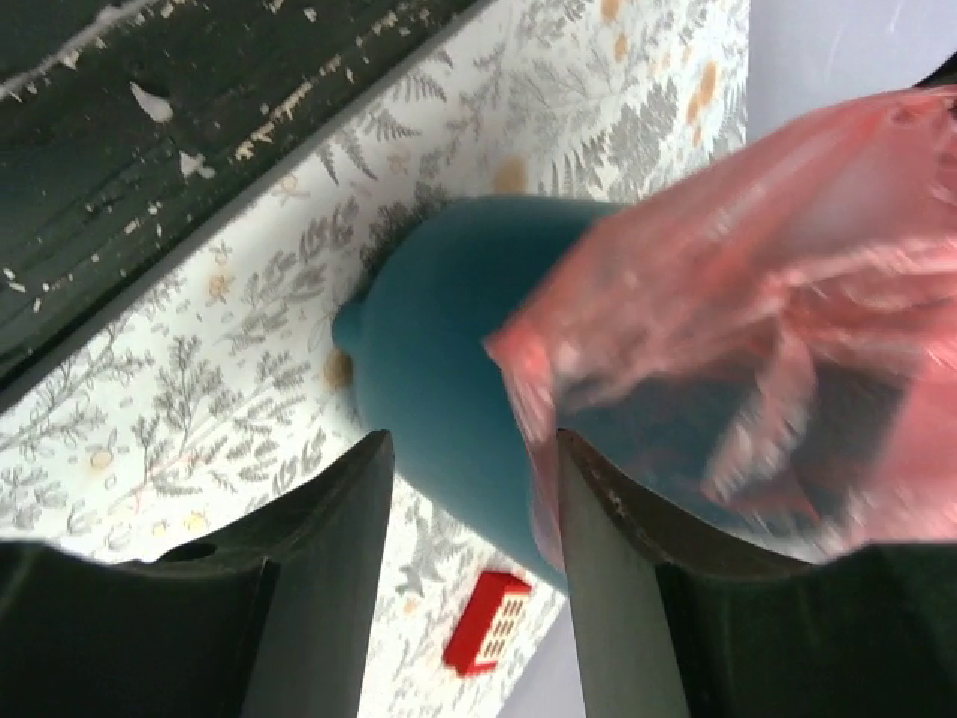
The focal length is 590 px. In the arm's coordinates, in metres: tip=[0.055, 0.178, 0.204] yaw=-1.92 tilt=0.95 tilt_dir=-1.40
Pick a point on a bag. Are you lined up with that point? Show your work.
Bag: pixel (742, 335)
Going straight down, the gripper lands at: (139, 286)
Gap right in the picture ≈ 0.100 m
Gap up in the picture ≈ 0.004 m
Picture right, in the arm's axes = (cos(yaw), sin(yaw)) = (cos(-1.92), sin(-1.92)) = (-0.342, -0.940)
Picture up, in the arm's axes = (-sin(yaw), cos(yaw)) = (0.940, -0.342)
Move = gap right × picture right + gap up × picture up = 0.100 × (-0.342, -0.940) + 0.004 × (0.940, -0.342) = (-0.030, -0.095) m
New position = tip + move = (0.055, 0.178) + (-0.030, -0.095) = (0.025, 0.083) m
Distance to move = √((-0.030)² + (-0.095)²) = 0.100 m
Lined up (within 0.02 m)? 0.100 ≥ 0.02, so no
